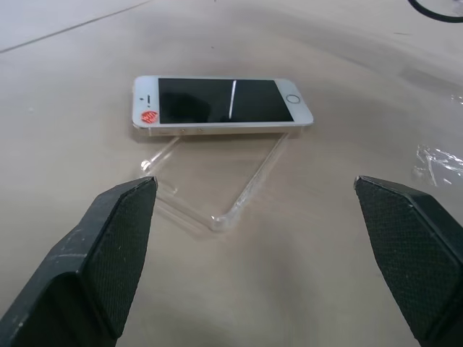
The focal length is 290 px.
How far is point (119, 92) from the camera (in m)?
0.200
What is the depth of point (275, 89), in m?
0.212
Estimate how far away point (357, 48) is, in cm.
30.8
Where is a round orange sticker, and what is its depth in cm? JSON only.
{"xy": [148, 116], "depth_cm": 17.1}
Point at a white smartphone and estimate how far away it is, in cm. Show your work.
Position in the image: (172, 105)
Edges: (133, 105), (306, 105)
Apparent span = 306 - 133 = 173 px
True span ≈ 11.8 cm
Distance = focal length · true span / apparent span = 290 · 11.8 / 173 = 19.8 cm
